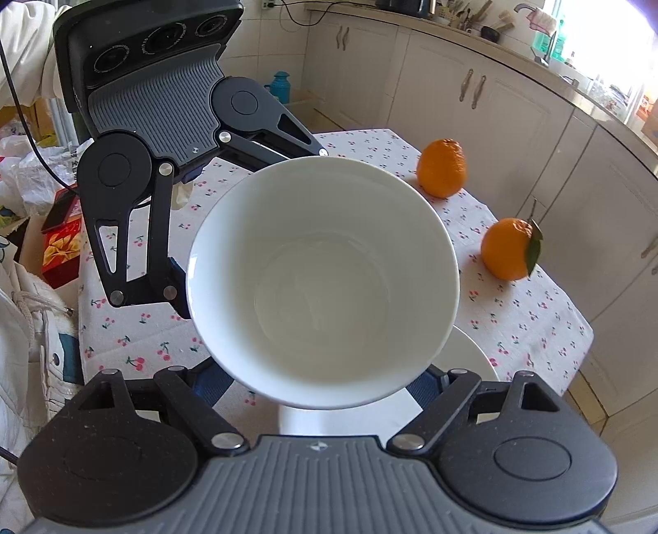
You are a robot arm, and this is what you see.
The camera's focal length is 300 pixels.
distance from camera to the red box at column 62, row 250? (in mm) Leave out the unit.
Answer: 447
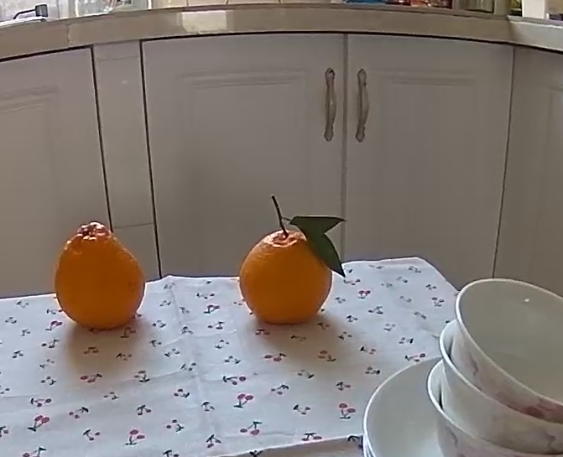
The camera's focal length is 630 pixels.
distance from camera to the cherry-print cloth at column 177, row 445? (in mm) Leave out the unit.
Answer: 394
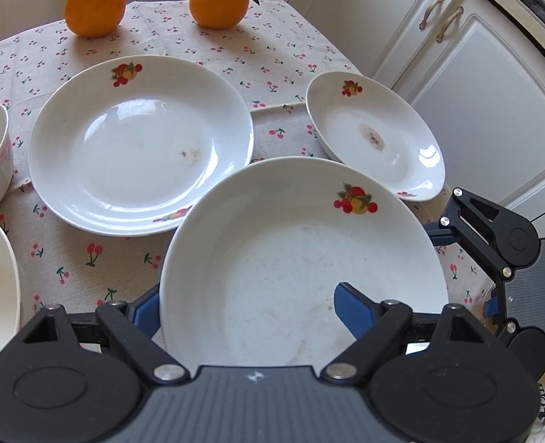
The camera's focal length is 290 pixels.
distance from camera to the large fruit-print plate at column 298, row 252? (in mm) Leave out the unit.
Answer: 180
